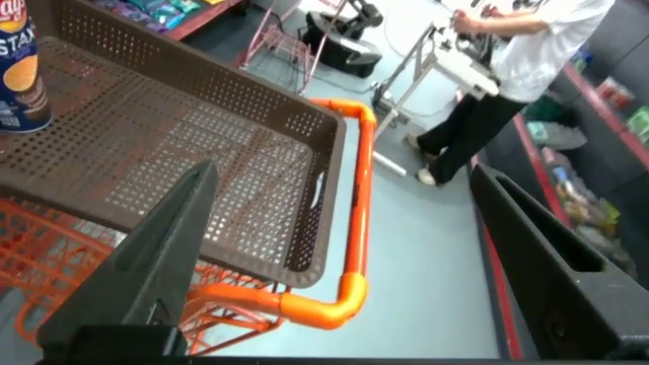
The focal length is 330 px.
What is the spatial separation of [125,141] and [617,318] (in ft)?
1.769

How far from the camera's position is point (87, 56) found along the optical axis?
0.538 metres

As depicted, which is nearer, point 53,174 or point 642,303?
point 642,303

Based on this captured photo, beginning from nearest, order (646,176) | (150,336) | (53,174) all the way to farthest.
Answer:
1. (150,336)
2. (53,174)
3. (646,176)

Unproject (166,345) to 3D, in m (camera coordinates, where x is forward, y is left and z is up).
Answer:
(0.060, 0.028, -0.030)

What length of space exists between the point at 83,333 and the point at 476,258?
2054 millimetres

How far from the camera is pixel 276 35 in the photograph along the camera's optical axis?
1908mm

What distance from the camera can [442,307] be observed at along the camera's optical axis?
1.518m

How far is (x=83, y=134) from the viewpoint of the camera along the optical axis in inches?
17.81

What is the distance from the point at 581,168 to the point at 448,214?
2.352 ft

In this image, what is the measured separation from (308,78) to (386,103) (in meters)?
0.596

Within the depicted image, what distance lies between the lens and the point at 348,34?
214.3 centimetres

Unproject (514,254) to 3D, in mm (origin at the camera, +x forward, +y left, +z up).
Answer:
(96, -56, -21)

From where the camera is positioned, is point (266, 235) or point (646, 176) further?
point (646, 176)

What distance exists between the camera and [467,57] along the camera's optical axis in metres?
1.581

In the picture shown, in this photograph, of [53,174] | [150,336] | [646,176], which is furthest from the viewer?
[646,176]

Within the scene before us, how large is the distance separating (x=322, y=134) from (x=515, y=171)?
1.830 m

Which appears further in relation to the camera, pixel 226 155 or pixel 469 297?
pixel 469 297

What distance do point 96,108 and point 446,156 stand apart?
1.784m

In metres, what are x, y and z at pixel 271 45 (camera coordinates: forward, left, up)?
(1.909, 0.286, 0.784)

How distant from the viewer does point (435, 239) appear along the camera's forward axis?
5.852 feet

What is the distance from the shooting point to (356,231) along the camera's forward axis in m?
0.424

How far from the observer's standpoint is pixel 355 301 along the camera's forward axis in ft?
1.143
